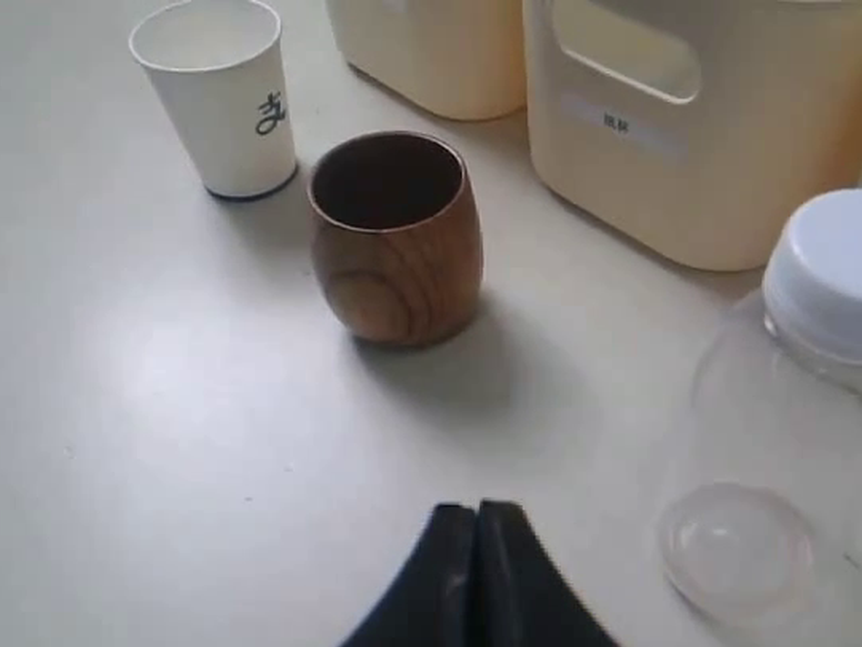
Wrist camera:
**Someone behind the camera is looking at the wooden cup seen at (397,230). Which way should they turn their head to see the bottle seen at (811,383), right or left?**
right

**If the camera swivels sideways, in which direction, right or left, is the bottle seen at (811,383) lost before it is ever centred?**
left

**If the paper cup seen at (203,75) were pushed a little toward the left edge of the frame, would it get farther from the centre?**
yes

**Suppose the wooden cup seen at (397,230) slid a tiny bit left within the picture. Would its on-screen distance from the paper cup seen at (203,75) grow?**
no

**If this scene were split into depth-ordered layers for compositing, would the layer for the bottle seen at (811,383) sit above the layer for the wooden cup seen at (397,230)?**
yes

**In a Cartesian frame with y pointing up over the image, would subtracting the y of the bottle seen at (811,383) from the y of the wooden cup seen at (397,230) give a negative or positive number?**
positive

